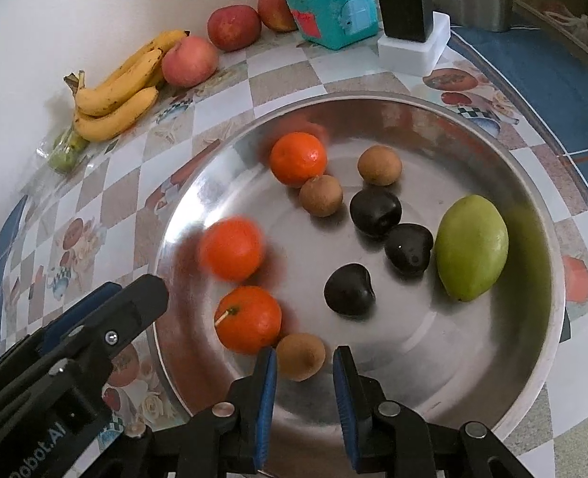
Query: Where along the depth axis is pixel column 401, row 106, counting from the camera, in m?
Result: 0.167 m
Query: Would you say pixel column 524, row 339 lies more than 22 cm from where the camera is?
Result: No
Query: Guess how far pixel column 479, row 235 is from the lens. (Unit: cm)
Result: 11.3 cm
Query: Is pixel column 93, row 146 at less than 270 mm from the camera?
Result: No
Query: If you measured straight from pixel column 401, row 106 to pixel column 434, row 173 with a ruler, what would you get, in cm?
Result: 4.9 cm
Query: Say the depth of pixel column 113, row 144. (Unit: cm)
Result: 33.8 cm
